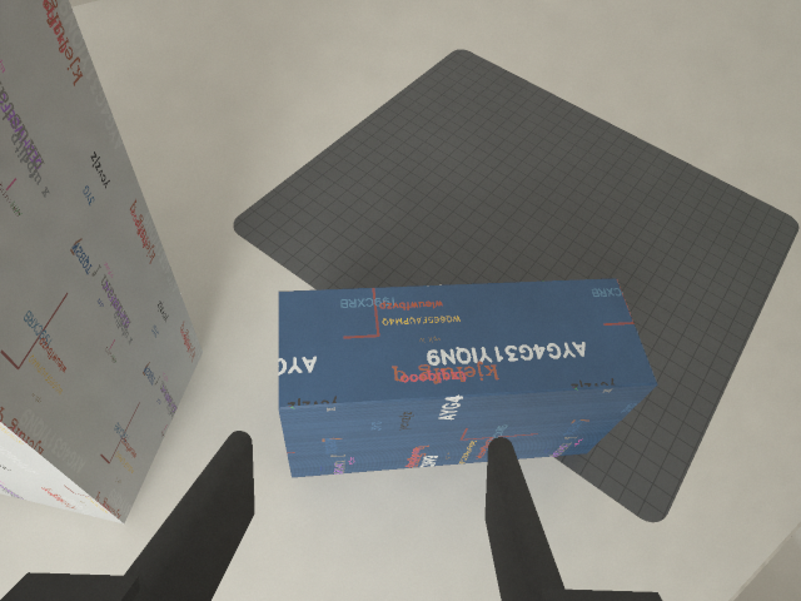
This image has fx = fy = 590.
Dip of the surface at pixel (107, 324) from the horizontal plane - 90 deg
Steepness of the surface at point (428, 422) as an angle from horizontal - 90 deg
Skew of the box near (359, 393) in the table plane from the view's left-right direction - 6 deg
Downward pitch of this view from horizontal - 56 deg
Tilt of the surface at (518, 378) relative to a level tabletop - 0 deg
